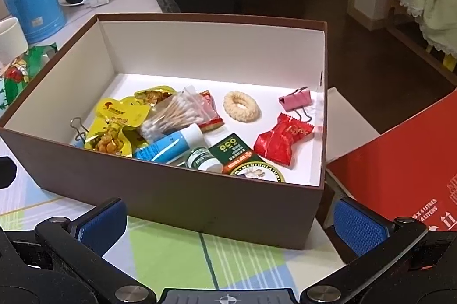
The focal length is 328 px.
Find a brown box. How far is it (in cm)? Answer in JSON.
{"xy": [176, 199], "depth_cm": 28.7}
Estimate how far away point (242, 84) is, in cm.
49.2
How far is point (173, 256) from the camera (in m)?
0.32
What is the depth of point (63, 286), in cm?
5.5
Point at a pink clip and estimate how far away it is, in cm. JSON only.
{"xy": [296, 98], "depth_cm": 44.3}
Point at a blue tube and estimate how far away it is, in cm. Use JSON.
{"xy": [167, 147], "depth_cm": 38.8}
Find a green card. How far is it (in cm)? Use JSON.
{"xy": [238, 151], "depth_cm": 40.4}
